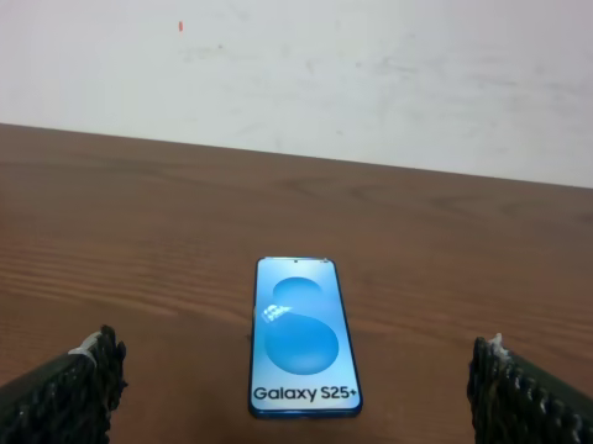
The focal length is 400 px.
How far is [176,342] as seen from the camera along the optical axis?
0.986 ft

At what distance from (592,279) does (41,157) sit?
686mm

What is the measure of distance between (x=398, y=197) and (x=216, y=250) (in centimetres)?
25.8

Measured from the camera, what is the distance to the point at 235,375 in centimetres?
28.0

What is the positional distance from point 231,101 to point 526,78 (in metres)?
0.410

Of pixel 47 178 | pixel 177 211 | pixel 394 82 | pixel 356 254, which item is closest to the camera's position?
pixel 356 254

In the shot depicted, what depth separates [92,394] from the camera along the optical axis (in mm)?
93

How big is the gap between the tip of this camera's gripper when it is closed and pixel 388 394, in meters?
0.211

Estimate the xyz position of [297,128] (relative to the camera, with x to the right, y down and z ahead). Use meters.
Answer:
(0.001, -0.139, 0.597)

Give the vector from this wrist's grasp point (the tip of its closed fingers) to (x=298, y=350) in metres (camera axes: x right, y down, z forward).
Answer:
(0.002, 0.060, 0.197)

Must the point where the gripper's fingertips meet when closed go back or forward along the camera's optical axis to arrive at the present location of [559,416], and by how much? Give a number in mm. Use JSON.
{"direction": "back", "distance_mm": 25}

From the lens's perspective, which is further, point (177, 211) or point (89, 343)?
point (177, 211)

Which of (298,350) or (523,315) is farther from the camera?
(523,315)

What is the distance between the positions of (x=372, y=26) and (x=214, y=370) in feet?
1.508

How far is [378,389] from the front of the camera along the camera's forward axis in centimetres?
28.0

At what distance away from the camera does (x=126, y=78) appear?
580 millimetres

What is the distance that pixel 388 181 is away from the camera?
570 mm

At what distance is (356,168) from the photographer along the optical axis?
59.8cm

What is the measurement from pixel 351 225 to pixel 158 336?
0.245 m

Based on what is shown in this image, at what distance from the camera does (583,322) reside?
354mm

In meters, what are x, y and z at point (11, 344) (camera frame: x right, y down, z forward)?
(-0.204, 0.088, 0.286)

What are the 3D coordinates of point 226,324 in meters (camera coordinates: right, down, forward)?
(-0.055, 0.082, 0.319)

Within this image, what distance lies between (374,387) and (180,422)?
13.1cm

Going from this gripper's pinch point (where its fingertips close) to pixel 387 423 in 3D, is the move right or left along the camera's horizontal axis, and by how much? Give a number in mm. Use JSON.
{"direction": "right", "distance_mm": 59}

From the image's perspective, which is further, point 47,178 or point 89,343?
point 47,178

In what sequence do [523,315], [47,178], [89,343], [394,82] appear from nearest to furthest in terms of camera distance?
[89,343] → [523,315] → [47,178] → [394,82]

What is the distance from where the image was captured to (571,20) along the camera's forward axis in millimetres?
499
